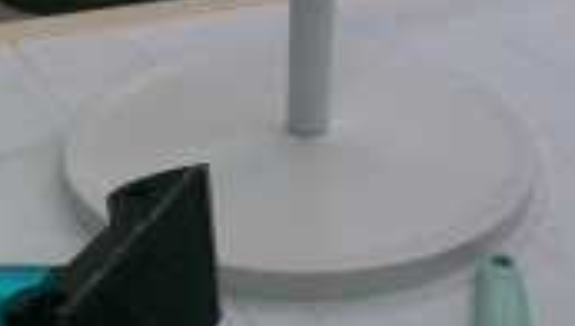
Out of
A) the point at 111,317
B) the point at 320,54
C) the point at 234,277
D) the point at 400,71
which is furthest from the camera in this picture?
the point at 400,71

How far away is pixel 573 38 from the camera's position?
1.531ft

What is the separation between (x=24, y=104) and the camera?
14.77 inches

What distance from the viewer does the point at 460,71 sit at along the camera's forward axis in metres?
0.416

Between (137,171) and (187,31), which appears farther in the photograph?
(187,31)

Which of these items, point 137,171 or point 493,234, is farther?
point 137,171

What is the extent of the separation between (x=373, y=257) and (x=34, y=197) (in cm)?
14.1

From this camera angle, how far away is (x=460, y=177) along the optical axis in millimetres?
295

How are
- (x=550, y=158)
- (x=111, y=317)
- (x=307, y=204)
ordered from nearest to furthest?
(x=111, y=317), (x=307, y=204), (x=550, y=158)

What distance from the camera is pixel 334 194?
0.285m

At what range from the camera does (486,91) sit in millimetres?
365

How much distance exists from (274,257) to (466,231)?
0.237 ft

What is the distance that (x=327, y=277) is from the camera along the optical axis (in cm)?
24.4

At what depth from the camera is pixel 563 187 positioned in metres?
0.307

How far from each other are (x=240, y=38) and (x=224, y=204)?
197 millimetres

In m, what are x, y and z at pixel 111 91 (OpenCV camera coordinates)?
(-0.081, -0.034, 0.359)

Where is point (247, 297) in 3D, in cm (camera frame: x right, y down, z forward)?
(-1.3, 4.6, 25.0)

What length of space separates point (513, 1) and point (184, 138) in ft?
1.053

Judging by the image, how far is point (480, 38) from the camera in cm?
46.2

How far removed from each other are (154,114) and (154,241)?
0.853 ft

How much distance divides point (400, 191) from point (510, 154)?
61mm

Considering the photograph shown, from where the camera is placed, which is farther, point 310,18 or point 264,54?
point 264,54

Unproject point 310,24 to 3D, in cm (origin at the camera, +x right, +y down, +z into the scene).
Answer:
(1.1, -5.6, 29.9)
